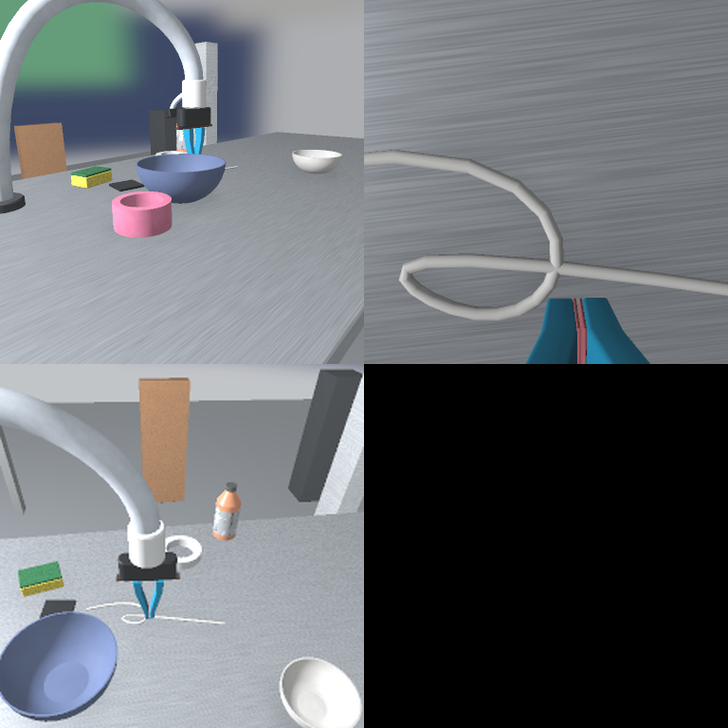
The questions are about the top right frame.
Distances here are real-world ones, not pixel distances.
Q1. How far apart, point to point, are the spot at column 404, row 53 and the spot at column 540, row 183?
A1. about 2.4 inches

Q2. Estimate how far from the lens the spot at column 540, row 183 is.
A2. about 6.4 inches

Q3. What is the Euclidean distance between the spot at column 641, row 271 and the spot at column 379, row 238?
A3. about 3.7 inches

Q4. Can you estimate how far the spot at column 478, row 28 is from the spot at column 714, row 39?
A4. about 2.9 inches

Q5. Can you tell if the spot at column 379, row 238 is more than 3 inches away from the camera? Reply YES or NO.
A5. YES

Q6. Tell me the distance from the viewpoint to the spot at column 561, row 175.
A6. about 6.4 inches

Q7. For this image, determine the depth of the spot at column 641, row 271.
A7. about 6.6 inches

